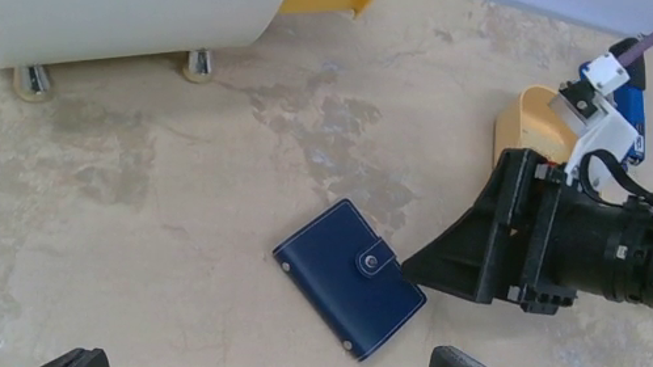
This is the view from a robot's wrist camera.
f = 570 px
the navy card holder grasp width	10.1 cm
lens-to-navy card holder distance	42.0 cm
